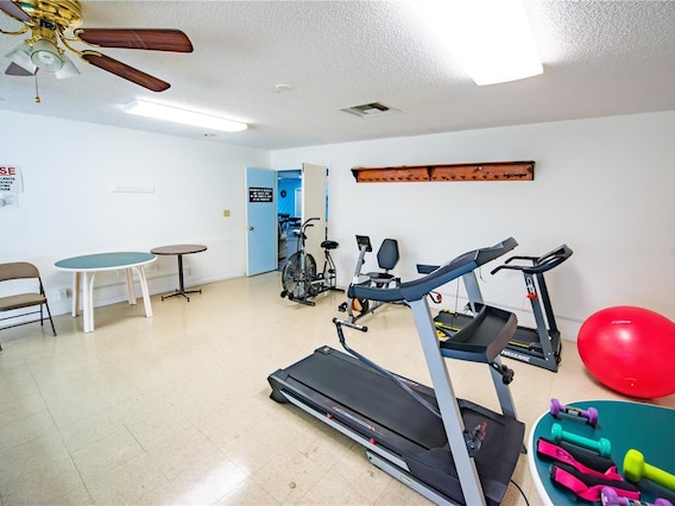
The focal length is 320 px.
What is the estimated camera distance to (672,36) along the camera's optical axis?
1690 millimetres

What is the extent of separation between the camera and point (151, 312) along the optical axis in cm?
421

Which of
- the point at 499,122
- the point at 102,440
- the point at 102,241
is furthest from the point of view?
the point at 102,241

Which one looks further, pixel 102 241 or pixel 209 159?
pixel 209 159

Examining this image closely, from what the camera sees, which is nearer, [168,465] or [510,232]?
[168,465]

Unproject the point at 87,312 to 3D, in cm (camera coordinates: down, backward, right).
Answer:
(68, -365, -284)

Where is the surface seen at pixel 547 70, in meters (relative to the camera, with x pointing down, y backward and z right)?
(-1.20, -2.15, 1.38)

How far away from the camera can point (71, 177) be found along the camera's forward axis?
4.09m

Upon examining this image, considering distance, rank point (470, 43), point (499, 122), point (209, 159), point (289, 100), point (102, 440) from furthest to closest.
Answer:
point (209, 159)
point (499, 122)
point (289, 100)
point (102, 440)
point (470, 43)

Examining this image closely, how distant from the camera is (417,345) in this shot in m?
3.54

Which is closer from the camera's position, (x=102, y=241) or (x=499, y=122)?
(x=499, y=122)

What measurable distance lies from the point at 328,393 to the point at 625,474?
5.41 ft

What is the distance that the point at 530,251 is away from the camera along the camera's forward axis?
3.82 metres

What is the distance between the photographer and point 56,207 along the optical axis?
401 centimetres

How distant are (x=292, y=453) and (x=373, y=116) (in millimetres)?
3179

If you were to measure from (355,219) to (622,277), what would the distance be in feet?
11.1

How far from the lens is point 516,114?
130 inches

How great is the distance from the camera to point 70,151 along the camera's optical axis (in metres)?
4.05

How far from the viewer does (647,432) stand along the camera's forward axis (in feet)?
4.08

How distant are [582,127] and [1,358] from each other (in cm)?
623

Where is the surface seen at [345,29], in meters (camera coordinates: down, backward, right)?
(-1.17, -1.70, 0.04)

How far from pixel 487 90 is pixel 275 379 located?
2.80m

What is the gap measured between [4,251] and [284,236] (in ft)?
15.9
